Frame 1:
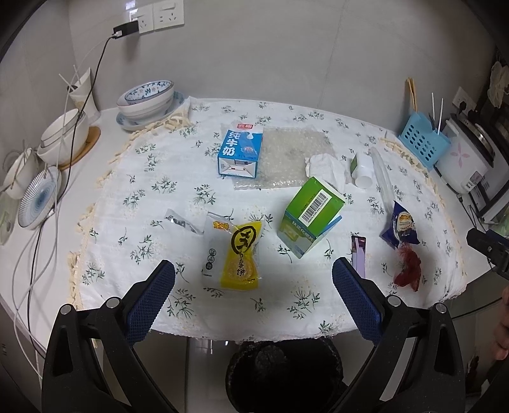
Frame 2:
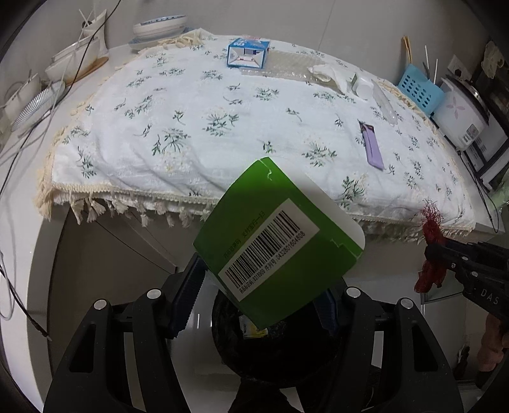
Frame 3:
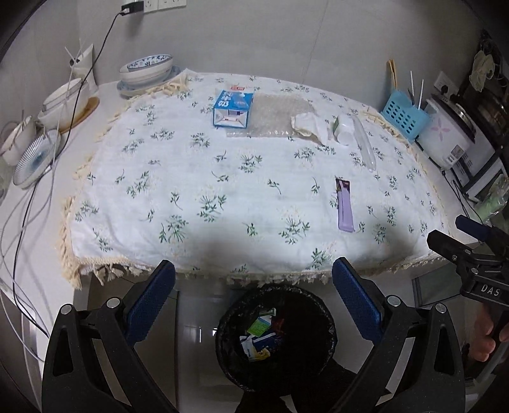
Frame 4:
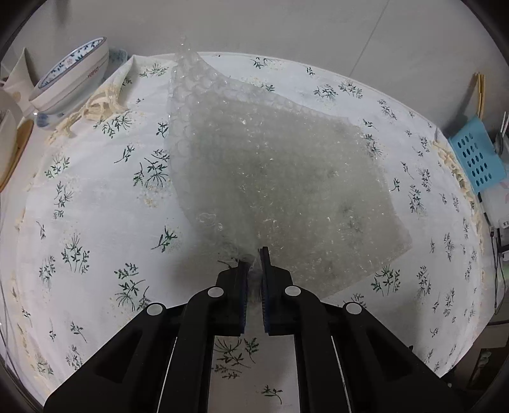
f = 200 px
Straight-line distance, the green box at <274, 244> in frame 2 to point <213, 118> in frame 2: 187 mm.
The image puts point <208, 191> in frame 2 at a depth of 185 mm.
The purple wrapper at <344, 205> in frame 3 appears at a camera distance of 287 mm.
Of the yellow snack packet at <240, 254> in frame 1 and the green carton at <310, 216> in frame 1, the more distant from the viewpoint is the yellow snack packet.
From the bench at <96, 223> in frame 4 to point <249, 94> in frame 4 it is 221 mm.
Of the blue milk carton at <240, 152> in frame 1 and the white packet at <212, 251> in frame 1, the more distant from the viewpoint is the blue milk carton.
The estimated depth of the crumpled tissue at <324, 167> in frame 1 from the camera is 324 mm.
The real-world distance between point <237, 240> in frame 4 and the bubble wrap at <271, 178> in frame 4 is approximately 64 mm.
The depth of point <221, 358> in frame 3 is 318 mm.
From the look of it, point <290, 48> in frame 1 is 365 mm from the camera.
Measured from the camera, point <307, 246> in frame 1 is 226 mm away.
